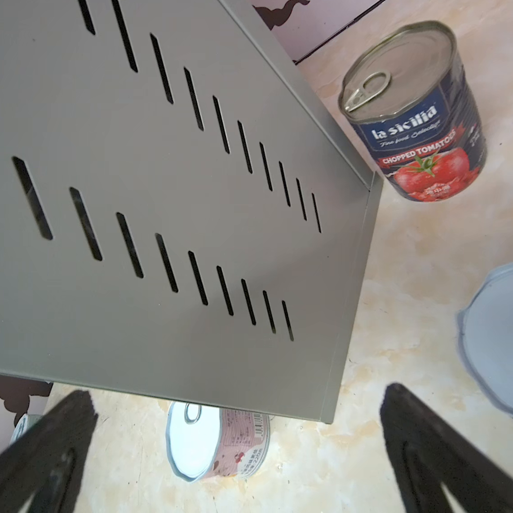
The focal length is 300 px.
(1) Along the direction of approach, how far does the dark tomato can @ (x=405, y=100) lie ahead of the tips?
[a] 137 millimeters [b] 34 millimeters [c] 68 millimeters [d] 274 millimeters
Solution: [a]
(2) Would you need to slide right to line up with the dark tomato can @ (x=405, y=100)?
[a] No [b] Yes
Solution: [b]
